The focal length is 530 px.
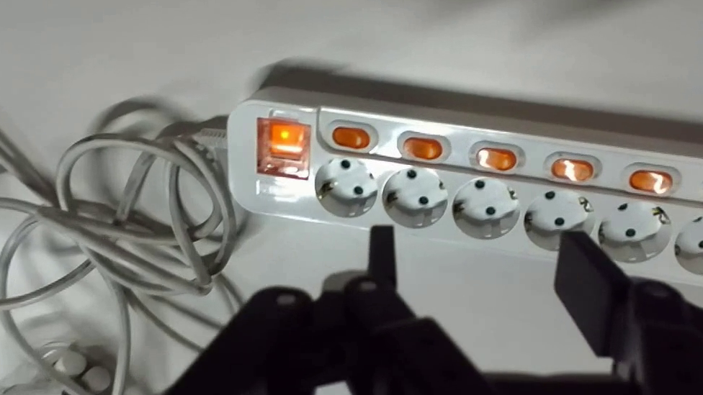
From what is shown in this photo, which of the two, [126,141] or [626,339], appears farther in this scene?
[126,141]

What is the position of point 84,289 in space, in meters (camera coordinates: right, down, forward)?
(-0.218, 0.076, 0.448)

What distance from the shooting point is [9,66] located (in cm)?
37.8

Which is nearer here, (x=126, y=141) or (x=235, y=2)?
(x=235, y=2)

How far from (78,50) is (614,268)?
357 mm

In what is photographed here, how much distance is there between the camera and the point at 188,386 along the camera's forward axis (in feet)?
0.301

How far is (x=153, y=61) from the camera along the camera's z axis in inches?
13.94

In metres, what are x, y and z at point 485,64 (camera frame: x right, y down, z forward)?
(0.080, -0.079, 0.309)

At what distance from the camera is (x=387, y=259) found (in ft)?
0.464

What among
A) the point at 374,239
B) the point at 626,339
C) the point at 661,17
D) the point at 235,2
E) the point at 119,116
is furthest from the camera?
the point at 119,116

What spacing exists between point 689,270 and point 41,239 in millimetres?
464

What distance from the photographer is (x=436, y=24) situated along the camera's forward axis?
306 mm

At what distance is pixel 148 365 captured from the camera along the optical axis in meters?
0.467

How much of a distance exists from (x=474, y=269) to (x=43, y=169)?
32.5 cm

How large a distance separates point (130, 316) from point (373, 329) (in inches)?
15.57

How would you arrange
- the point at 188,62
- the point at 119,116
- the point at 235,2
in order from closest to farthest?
the point at 235,2, the point at 188,62, the point at 119,116

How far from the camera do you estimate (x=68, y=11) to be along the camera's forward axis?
35.3 centimetres

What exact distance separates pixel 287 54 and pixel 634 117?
21.2 centimetres

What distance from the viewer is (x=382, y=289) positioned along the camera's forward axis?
0.404ft

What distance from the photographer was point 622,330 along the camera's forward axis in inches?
4.72

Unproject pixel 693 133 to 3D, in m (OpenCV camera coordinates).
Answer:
(0.201, -0.038, 0.299)

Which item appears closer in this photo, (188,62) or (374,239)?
(374,239)
